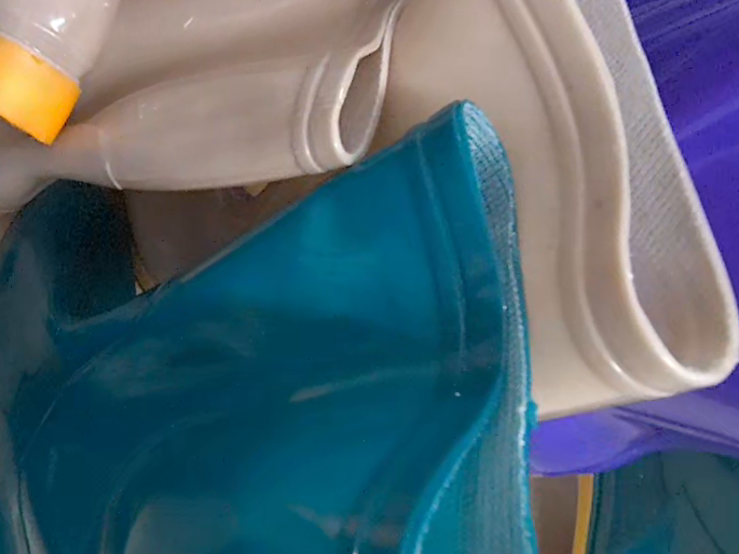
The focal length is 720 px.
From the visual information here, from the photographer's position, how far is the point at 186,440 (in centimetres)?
24.0

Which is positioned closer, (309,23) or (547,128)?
(547,128)

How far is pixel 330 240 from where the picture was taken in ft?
0.800

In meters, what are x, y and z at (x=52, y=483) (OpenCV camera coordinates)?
(-0.128, 0.078, 0.269)

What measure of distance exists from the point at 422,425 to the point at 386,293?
0.052m

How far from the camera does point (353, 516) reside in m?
0.177

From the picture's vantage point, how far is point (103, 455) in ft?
0.855

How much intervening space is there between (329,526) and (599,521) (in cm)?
30.8

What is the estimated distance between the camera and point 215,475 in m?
0.215

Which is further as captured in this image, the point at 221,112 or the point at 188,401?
the point at 221,112

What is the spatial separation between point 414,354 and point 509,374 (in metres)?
0.030

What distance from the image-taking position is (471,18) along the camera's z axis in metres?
0.256

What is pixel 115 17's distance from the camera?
1.084 ft

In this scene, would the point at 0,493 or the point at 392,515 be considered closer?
the point at 392,515

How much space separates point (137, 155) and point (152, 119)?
1.6 centimetres

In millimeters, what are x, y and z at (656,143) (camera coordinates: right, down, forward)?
(75, -34, 225)

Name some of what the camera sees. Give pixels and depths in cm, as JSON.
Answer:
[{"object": "teal boot", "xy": [261, 429], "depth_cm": 22.0}]

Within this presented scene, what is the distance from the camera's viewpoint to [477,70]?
0.254 metres
